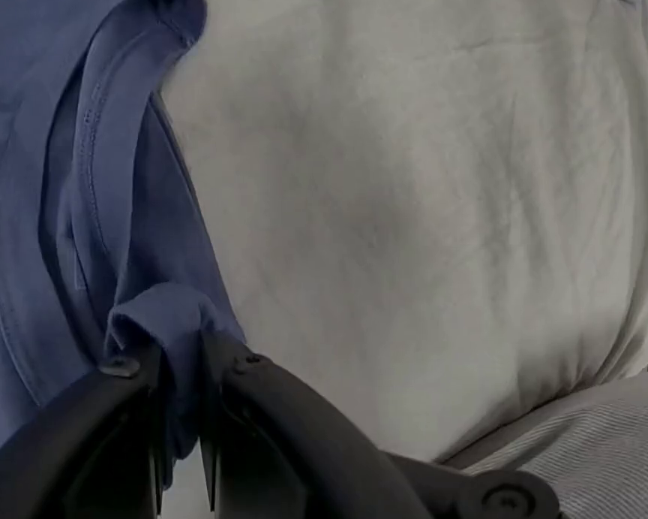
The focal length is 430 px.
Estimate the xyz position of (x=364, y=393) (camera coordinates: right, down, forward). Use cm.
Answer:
(1.3, 3.9, 12.4)

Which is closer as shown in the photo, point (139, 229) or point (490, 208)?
point (139, 229)

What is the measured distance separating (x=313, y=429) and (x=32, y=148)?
0.12 m

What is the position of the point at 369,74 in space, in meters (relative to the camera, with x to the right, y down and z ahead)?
(0.018, -0.062, 0.140)

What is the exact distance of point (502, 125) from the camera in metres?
0.15

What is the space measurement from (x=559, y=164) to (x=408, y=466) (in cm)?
12.5

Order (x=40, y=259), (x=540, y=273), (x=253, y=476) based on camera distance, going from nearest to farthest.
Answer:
(x=253, y=476) → (x=40, y=259) → (x=540, y=273)

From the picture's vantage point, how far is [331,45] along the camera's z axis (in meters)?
0.14

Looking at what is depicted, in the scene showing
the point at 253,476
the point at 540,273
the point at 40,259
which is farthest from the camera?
the point at 540,273

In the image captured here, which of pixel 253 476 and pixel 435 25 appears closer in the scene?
pixel 253 476

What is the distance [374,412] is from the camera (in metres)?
0.12

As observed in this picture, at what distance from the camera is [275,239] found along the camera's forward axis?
0.412ft

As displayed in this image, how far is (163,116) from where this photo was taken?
12.4 centimetres

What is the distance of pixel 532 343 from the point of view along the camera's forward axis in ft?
0.45

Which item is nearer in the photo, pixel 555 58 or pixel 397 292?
pixel 397 292

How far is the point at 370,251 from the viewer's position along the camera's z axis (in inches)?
5.13

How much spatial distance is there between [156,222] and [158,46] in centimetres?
6.4

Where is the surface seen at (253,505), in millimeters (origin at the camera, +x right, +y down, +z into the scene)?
(-10, 51, 81)

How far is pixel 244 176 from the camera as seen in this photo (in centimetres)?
12.7

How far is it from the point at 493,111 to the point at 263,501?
0.14 metres

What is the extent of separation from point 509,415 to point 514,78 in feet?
0.40

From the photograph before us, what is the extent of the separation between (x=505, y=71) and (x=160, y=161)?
134 millimetres

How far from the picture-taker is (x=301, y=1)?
141mm
